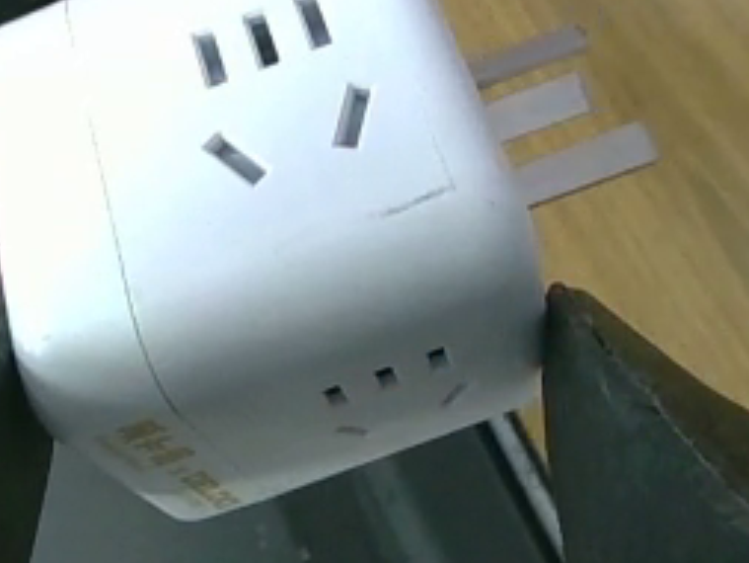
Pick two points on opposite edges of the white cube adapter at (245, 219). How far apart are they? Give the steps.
Actual span ≈ 7.8 cm
Endpoints: (7, 305), (583, 97)
Span in pixels = √((583 − 7)² + (305 − 97)²) = 612 px
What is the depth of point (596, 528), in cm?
11.4
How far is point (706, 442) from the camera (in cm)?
9.2
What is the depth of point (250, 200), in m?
0.13
